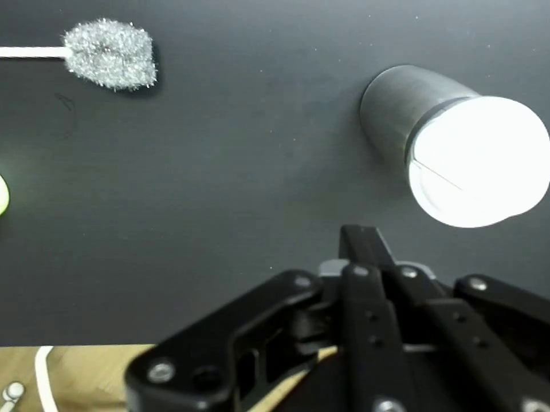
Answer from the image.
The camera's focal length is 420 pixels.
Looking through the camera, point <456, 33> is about 45.7cm away.
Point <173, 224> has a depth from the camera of 56.7cm.
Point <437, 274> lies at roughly 57.6cm from the camera.
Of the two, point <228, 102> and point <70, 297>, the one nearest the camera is point <228, 102>.
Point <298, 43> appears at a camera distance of 47.0cm.
